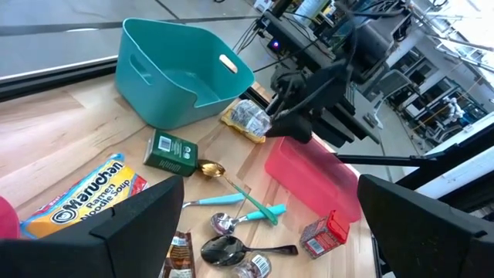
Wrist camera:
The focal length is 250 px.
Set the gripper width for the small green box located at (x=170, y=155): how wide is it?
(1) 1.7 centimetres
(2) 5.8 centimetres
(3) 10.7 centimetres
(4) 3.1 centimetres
2
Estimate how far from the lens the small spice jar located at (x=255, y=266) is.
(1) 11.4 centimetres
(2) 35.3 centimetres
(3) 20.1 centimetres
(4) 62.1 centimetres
2
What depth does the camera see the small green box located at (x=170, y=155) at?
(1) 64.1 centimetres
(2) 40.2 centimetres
2
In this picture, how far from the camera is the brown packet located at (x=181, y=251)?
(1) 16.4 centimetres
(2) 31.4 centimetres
2
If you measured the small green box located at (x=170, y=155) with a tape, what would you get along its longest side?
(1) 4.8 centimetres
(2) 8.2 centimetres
2
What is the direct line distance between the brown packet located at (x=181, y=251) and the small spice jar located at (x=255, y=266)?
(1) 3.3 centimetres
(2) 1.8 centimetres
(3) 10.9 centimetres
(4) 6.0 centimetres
3
